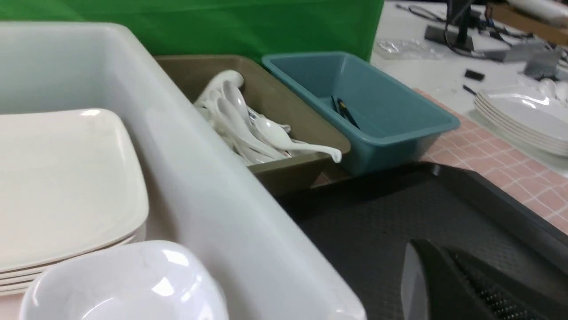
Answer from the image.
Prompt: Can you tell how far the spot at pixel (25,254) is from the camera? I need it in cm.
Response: 35.1 centimeters.

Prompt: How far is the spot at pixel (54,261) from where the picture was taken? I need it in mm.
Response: 348 millimeters.

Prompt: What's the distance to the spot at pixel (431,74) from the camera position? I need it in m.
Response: 1.201 meters.

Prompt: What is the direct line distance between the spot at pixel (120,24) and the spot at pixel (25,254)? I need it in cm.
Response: 33.8 centimeters.

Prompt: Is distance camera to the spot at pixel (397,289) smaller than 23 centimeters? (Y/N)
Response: N.

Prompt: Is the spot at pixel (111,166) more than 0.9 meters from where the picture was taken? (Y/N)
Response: N.

